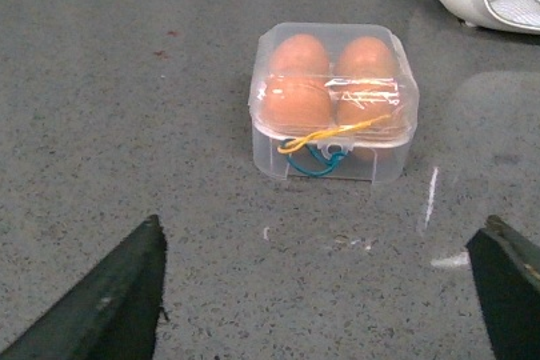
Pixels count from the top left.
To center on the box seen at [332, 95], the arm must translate right.
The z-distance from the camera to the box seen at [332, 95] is 31 cm.
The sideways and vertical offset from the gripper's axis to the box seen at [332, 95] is 3 cm to the right and 7 cm down.
